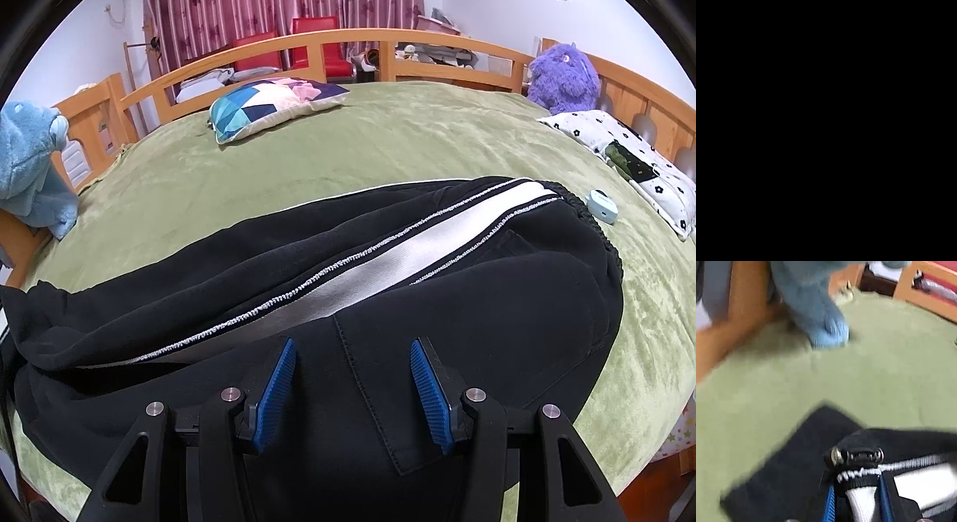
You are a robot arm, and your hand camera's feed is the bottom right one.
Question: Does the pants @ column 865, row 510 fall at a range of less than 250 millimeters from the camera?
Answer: Yep

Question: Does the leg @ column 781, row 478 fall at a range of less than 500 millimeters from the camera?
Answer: Yep

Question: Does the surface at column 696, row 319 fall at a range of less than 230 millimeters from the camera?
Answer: Nope

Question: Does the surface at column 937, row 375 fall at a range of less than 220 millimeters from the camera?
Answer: Nope

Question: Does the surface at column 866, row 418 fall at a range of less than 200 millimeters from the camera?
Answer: Nope

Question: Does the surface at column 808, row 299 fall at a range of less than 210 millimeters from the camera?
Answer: Nope

